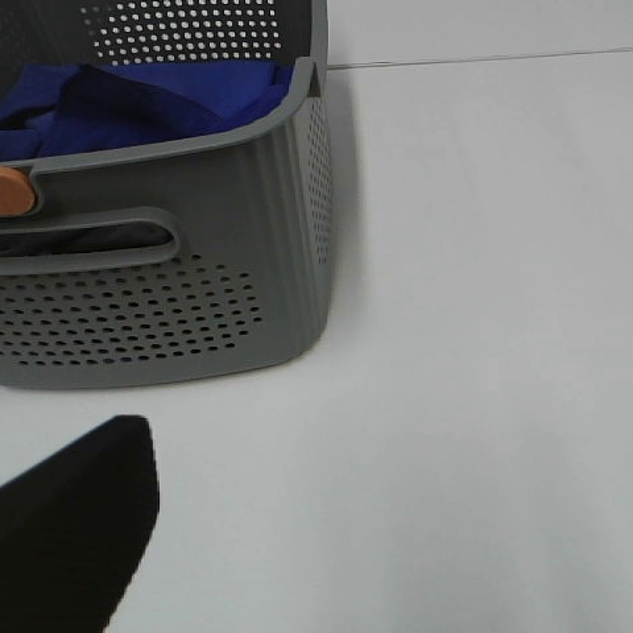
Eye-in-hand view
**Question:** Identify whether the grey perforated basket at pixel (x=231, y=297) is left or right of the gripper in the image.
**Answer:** left

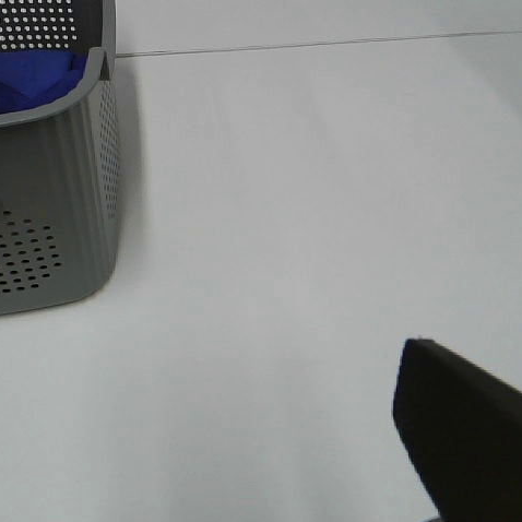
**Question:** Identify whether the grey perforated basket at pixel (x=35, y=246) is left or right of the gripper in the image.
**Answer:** left

